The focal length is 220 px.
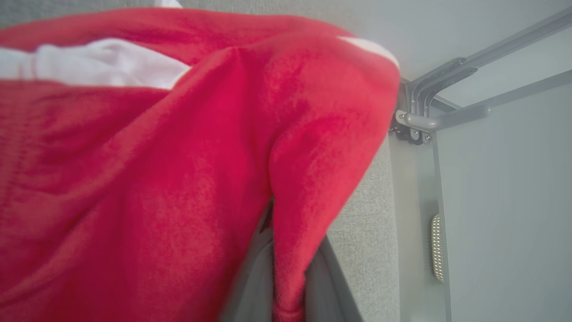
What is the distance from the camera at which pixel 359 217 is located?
18.2cm

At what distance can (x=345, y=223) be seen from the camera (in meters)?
0.176

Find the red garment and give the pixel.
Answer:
[156,156]
